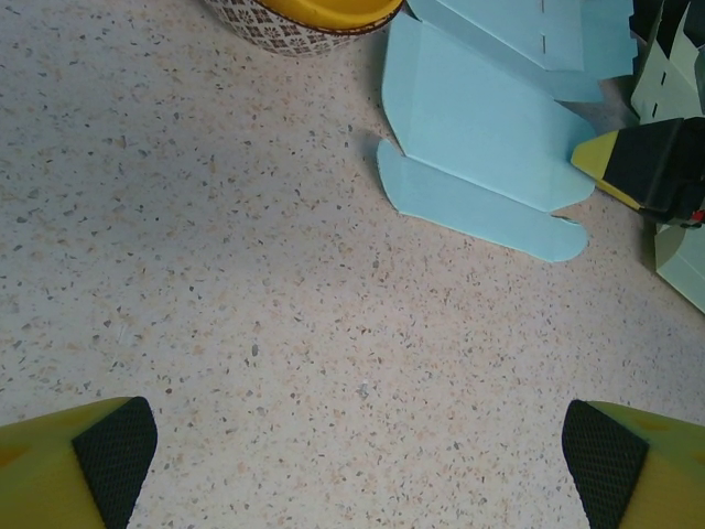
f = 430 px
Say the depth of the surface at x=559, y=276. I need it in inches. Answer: 13.1 inches
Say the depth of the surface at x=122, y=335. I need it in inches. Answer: 7.1 inches
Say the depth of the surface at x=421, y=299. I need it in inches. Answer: 10.3 inches
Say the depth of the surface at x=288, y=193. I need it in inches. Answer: 9.1 inches
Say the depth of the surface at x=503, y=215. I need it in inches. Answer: 12.4 inches
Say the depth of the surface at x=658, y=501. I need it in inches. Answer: 2.6 inches
